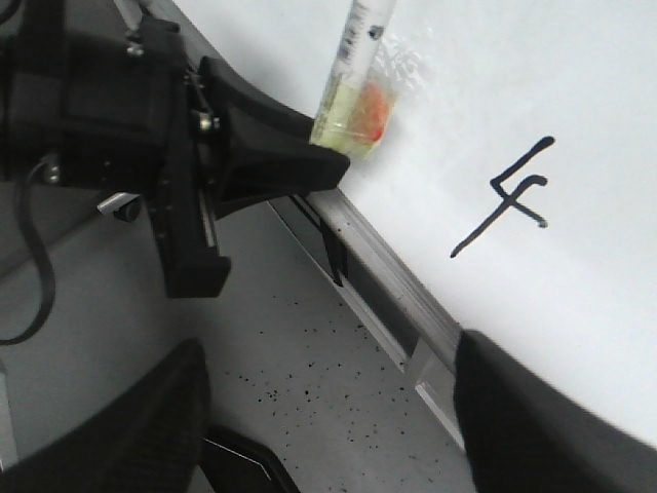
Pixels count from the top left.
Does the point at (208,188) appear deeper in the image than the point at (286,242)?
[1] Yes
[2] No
2
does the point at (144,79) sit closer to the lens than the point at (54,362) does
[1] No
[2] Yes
2
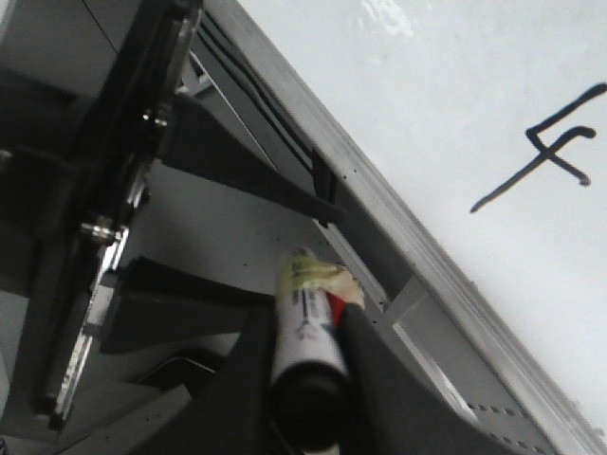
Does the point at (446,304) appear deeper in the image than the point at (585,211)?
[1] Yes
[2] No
1
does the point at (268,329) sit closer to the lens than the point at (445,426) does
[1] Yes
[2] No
2
